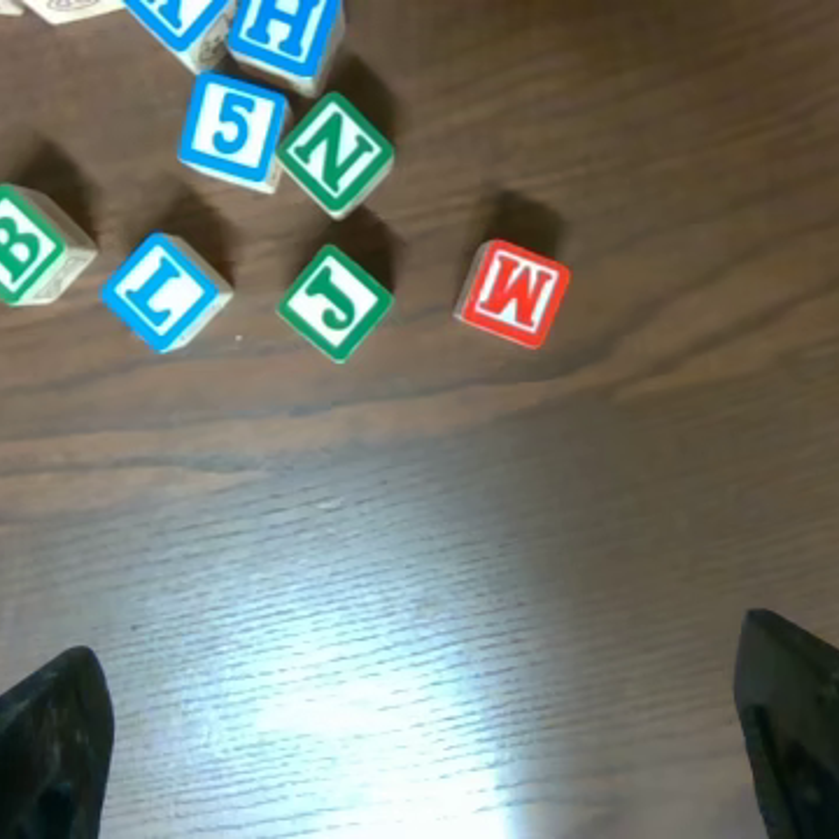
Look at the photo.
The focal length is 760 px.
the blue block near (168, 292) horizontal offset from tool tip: 7.9 centimeters left
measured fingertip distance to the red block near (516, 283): 18.8 centimeters
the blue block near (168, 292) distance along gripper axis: 17.9 centimeters
